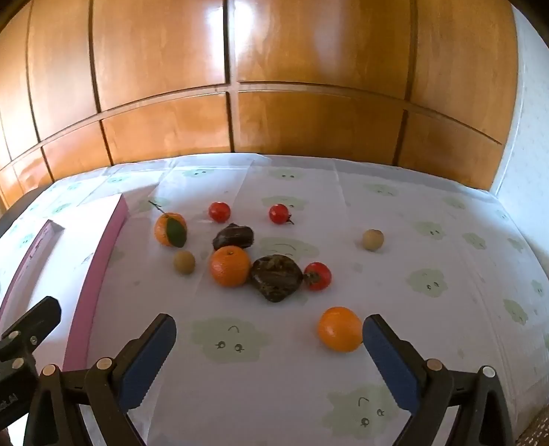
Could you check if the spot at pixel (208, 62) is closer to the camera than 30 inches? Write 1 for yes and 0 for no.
1
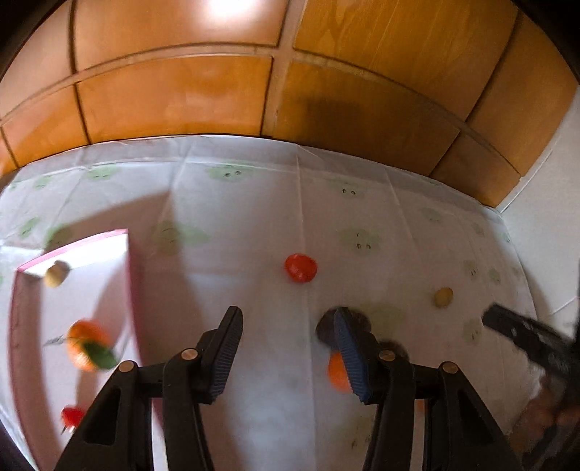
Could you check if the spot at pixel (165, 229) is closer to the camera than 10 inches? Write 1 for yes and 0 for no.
1
